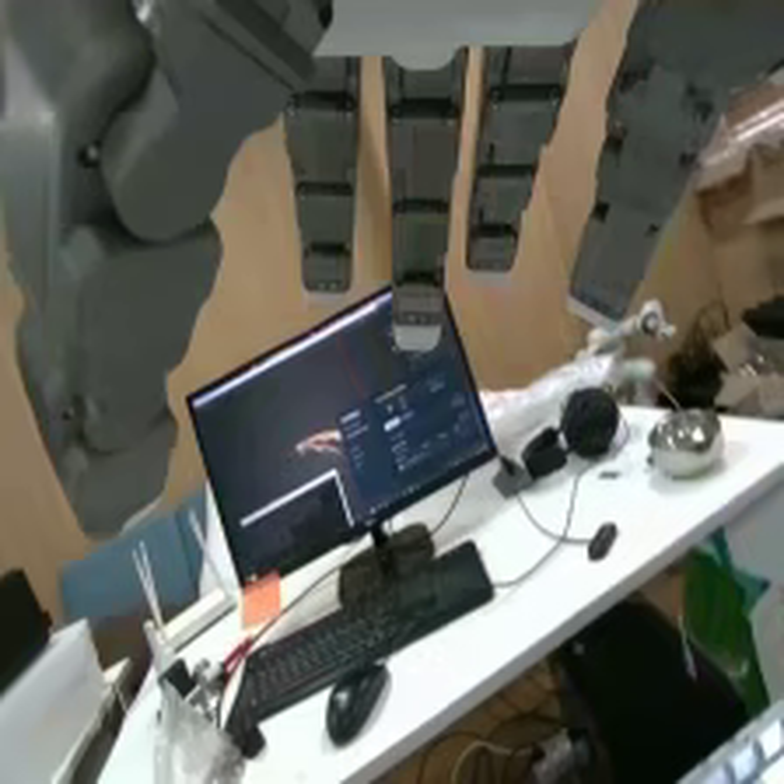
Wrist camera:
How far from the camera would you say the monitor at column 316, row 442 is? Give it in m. About 0.958 m from the camera.
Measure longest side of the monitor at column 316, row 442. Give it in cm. 53.8 cm.
